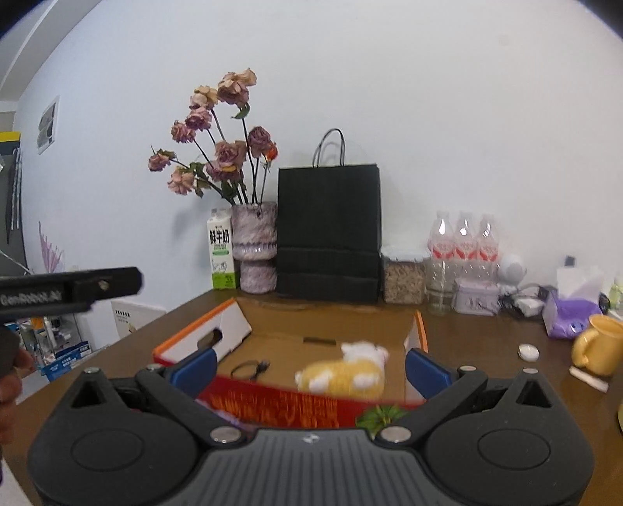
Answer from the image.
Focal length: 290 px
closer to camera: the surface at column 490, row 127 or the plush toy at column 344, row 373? plush toy at column 344, row 373
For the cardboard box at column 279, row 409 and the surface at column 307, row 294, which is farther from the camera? surface at column 307, row 294
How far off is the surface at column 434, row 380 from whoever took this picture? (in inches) 4.1
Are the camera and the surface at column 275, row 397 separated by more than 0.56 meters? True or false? False
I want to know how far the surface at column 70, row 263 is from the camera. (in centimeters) 128.2
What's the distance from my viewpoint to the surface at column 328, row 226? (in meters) 0.677
